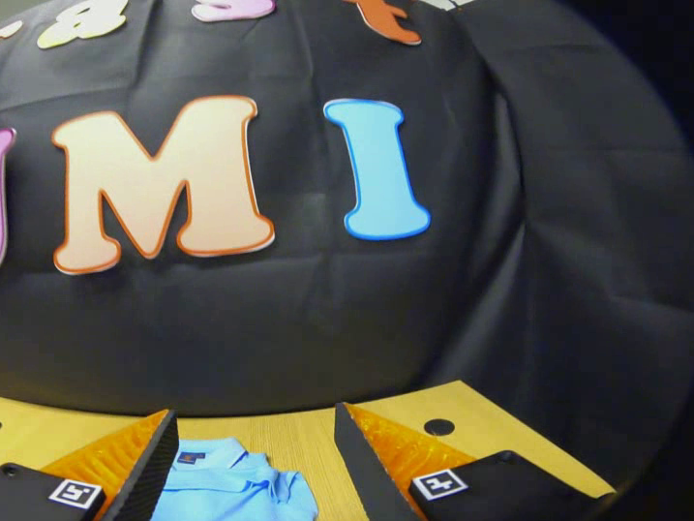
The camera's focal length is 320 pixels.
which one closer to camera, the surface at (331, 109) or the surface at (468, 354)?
surface at (331, 109)
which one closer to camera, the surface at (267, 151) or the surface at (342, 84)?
surface at (267, 151)
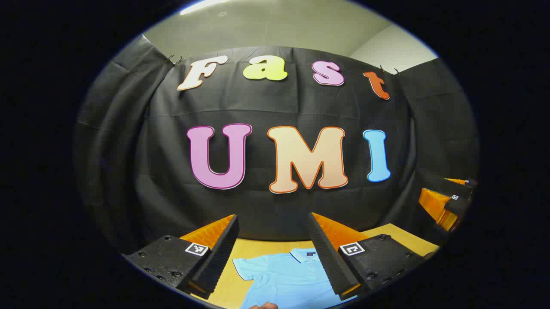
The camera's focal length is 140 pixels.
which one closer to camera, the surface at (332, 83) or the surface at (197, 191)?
surface at (197, 191)
